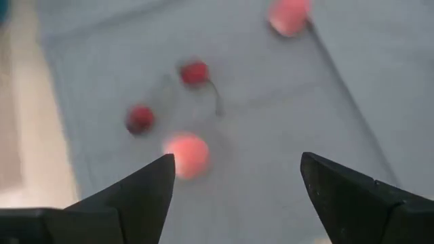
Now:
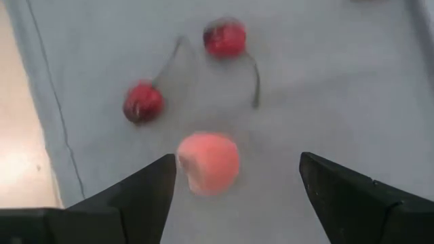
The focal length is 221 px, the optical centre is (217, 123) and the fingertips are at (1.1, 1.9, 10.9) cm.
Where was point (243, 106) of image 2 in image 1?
[211, 117]
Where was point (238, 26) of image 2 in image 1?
[201, 63]
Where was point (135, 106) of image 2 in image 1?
[134, 120]
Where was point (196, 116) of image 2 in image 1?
[178, 126]
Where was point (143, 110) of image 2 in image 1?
[140, 123]
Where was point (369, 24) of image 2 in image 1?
[292, 56]
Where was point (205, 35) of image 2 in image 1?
[179, 71]
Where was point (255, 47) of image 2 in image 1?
[216, 77]
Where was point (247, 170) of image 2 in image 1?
[217, 163]
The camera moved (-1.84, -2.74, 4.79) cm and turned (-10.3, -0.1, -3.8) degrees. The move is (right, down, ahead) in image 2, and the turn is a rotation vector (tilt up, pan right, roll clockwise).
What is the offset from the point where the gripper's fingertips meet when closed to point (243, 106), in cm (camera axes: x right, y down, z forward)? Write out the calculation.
Match in image 1: (211, 117)
Lens distortion: small
Corrected for the turn = (211, 117) rotated by (10.3, 0.1, 3.8) degrees = (213, 76)
Disparity in x = 213 − 243 = -30 px
Pixels from centre = 213 − 217 = -4 px
Depth = (focal length × move right − pixels from centre × move ahead) ÷ disparity = (221 × (-1.84) − (-4) × 4.79) ÷ (-30) = (-406.64 − (-19.16)) ÷ (-30) = -387.48 ÷ (-30) = 12.9 cm
Right of the camera = (x − centre x) × depth ÷ focal length = (243 − 217) × 12.9 ÷ 221 = 1.5 cm
Down from the camera = (y − centre y) × depth ÷ focal length = (106 − 123) × 12.9 ÷ 221 = -1.0 cm
From the fingertips = (right, down, depth) − fingertips = (1.5, -1.0, 12.9) − (1.1, 1.9, 10.9) = (0.4, -2.9, 2.0) cm
Between the fingers? no
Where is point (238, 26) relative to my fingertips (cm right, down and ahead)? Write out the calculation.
Match in image 1: (201, 63)
Lens distortion: small
Corrected for the turn = (201, 63) rotated by (10.3, 0.1, 3.8) degrees = (206, 17)
Disparity in x = 206 − 238 = -32 px
Pixels from centre = 206 − 217 = -11 px
Depth = (focal length × move right − pixels from centre × move ahead) ÷ disparity = (221 × (-1.84) − (-11) × 4.79) ÷ (-32) = (-406.64 − (-52.69)) ÷ (-32) = -353.95 ÷ (-32) = 11.1 cm
Right of the camera = (x − centre x) × depth ÷ focal length = (238 − 217) × 11.1 ÷ 221 = 1.1 cm
Down from the camera = (y − centre y) × depth ÷ focal length = (26 − 123) × 11.1 ÷ 221 = -4.9 cm
From the fingertips = (right, down, depth) − fingertips = (1.1, -4.9, 11.1) − (1.1, 1.9, 10.9) = (0.0, -6.8, 0.2) cm
Between the fingers? no
